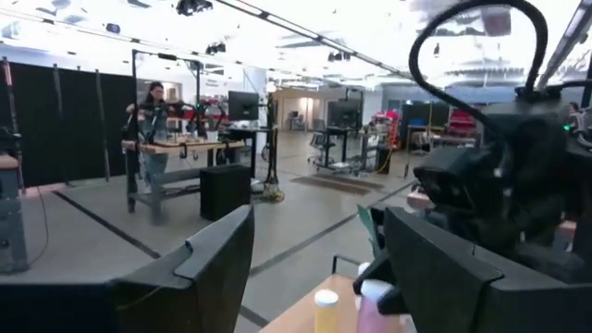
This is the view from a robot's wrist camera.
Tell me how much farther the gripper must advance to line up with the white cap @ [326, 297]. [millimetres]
180 millimetres

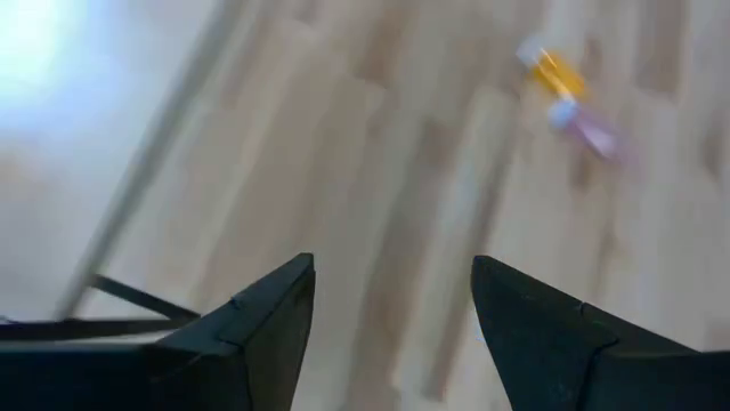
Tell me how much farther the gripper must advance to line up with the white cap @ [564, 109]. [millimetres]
253 millimetres

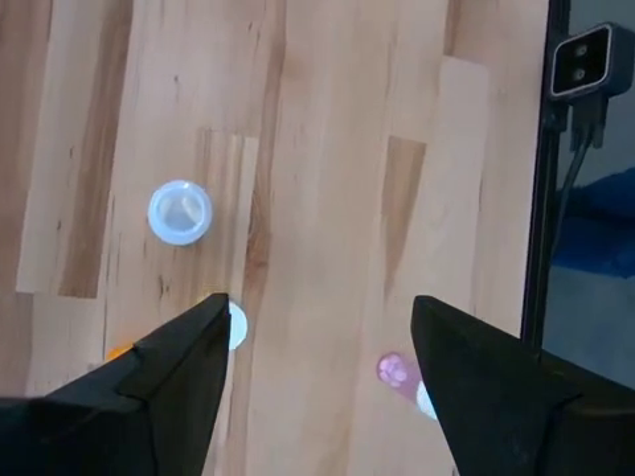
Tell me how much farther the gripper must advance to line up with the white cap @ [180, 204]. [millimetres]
108 millimetres

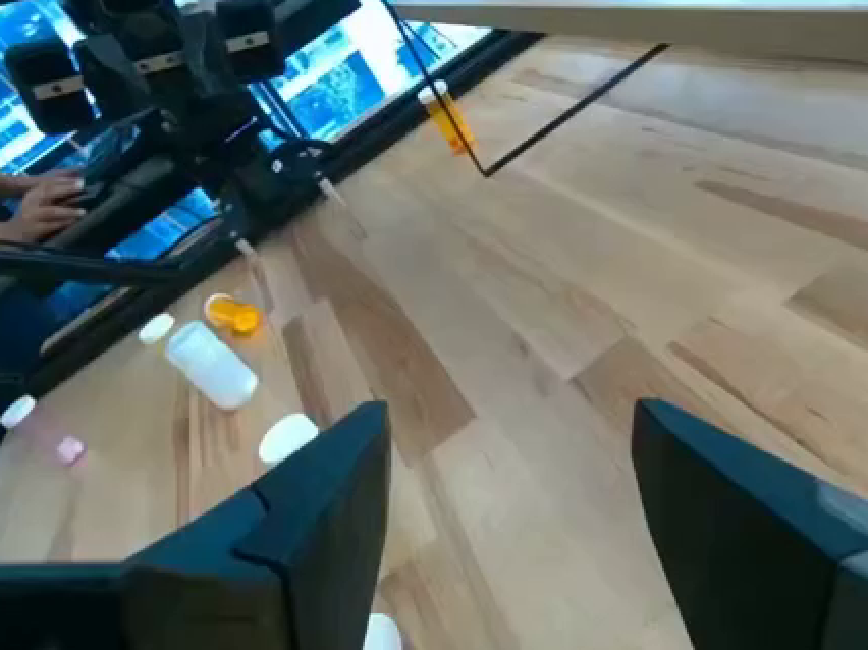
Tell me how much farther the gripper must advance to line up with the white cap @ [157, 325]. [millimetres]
357 millimetres

